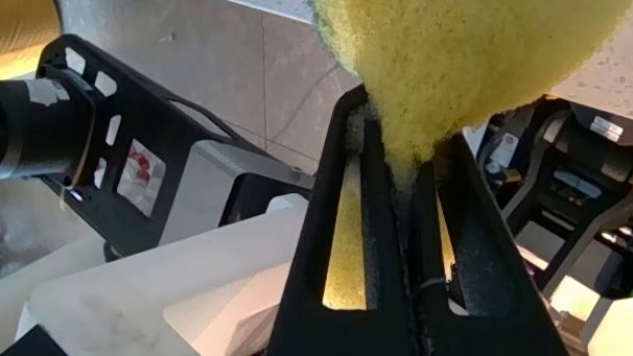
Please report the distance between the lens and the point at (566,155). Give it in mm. 1024 mm from the camera.
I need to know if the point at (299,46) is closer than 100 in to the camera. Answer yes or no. yes
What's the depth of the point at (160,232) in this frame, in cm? The camera is 57.5 cm from the point at (160,232).
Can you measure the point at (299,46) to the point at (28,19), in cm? 105.4 cm or so.
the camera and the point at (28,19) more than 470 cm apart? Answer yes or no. no
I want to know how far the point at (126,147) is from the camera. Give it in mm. Roughly 595 mm from the viewpoint.
